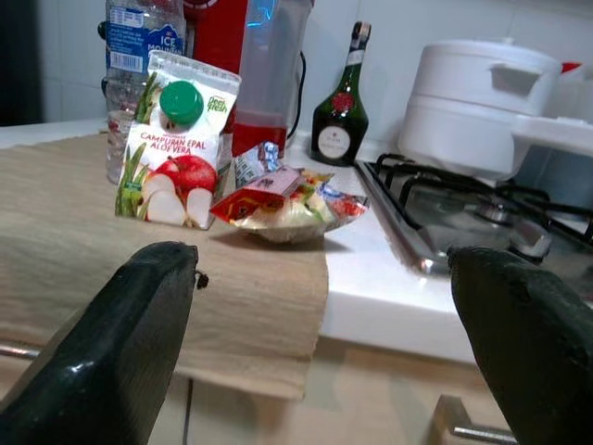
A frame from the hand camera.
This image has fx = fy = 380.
the spot at pixel [439, 239] observed depth ... 31.9 centimeters
the spot at pixel [229, 240] depth (from camera) ... 26.3 centimeters
measured depth of the spot at pixel [259, 309] ... 23.1 centimeters
the juice carton at [177, 139] camera depth ... 26.2 centimeters
the spot at pixel [229, 240] to the juice carton at [177, 139] dist ... 7.9 centimeters
the spot at pixel [205, 347] minus the spot at pixel [132, 279] depth ... 17.2 centimeters
